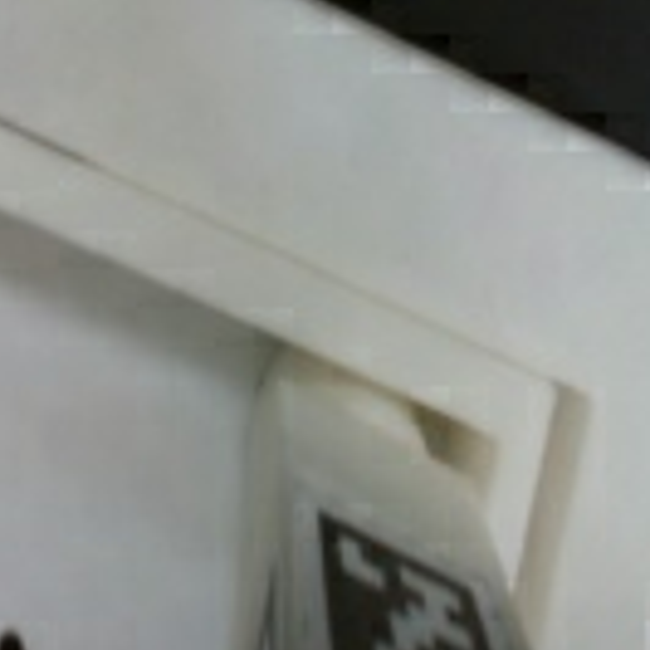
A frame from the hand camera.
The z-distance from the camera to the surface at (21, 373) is 14 cm.
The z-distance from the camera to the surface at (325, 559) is 9 cm.
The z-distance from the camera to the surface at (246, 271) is 11 cm.
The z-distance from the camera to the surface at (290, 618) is 8 cm.
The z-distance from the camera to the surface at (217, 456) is 15 cm.
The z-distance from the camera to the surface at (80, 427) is 14 cm.
